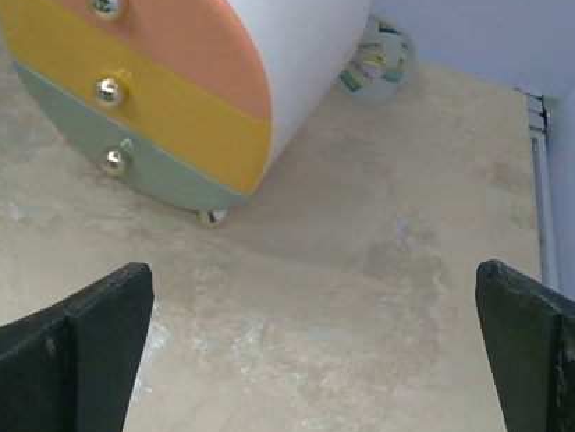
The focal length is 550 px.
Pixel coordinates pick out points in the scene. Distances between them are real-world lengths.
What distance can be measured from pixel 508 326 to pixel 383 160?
466mm

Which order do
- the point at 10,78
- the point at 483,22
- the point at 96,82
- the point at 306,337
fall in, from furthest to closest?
the point at 483,22, the point at 10,78, the point at 306,337, the point at 96,82

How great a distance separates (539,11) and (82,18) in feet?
1.679

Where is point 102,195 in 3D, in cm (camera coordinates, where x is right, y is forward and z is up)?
(-16.3, 49.0, 1.8)

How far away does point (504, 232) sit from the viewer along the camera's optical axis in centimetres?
56.1

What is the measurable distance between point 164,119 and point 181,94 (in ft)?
0.107

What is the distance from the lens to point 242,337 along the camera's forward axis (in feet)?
1.473

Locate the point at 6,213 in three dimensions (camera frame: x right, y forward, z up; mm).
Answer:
(-233, 464, 2)

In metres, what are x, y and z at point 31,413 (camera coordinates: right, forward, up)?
(-0.041, 0.090, -0.032)

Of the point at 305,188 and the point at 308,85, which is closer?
the point at 308,85

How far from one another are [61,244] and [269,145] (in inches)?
8.36

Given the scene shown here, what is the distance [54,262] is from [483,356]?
37.6 cm

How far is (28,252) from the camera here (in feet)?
1.479

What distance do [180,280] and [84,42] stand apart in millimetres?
200

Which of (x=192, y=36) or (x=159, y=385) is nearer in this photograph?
(x=192, y=36)

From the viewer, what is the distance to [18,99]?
525 millimetres

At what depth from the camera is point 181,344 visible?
43.7cm

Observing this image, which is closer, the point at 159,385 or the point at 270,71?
the point at 270,71

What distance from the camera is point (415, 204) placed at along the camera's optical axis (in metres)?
0.556

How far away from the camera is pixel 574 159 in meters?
0.631

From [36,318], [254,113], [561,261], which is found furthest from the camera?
[561,261]

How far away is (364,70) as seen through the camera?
60.2 cm

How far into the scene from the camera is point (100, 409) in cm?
11.7
